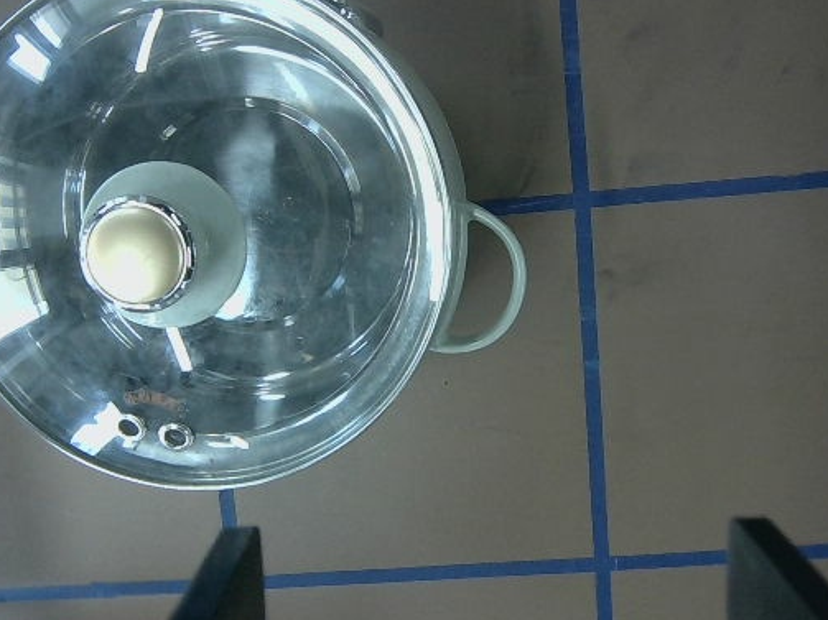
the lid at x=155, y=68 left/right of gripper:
left
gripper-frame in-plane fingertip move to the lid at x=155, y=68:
left 147 mm; up 131 mm
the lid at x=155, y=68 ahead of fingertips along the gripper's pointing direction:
222 mm
